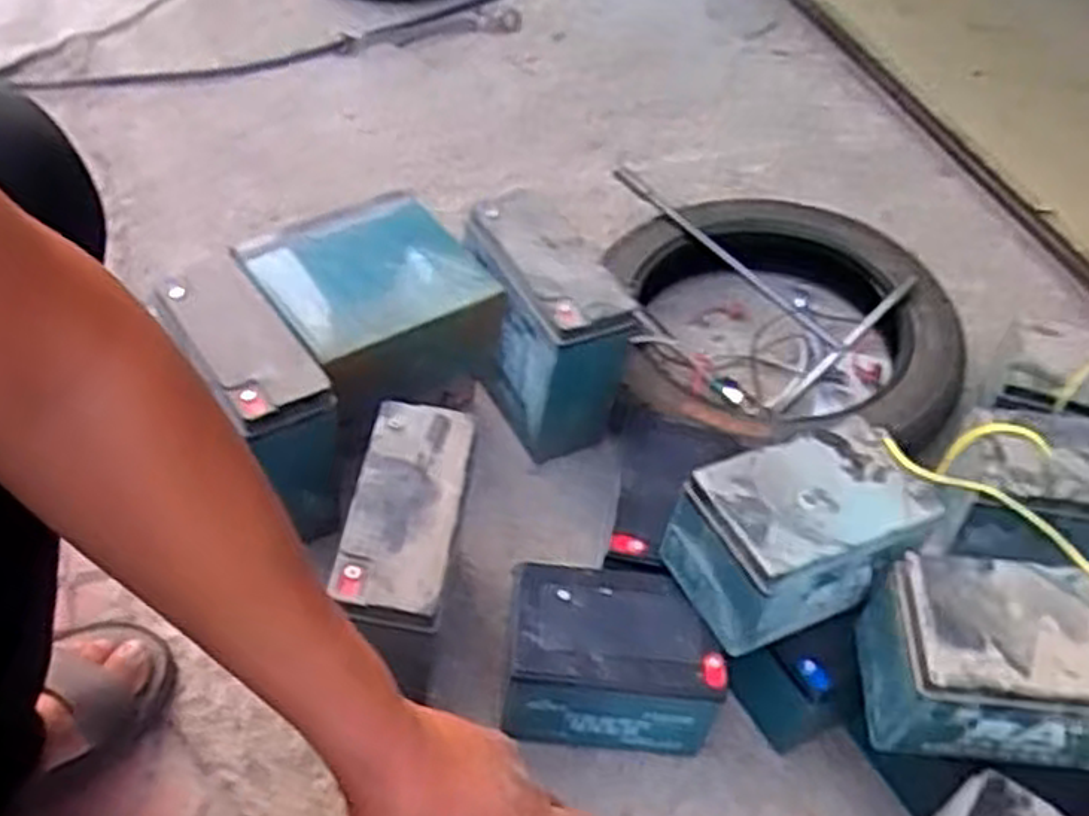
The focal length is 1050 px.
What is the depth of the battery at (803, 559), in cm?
74.1
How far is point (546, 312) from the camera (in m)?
0.90
